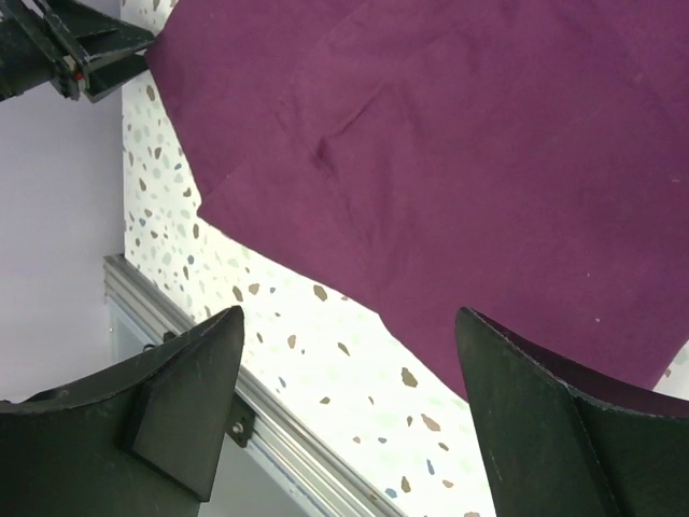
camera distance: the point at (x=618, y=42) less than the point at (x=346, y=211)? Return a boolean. True
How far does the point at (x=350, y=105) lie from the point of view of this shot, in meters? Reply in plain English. The distance between the lens and the point at (x=350, y=105) is 0.281 m.
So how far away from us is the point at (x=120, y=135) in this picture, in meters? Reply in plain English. From the lens, the point at (x=120, y=135) is about 0.614 m away.
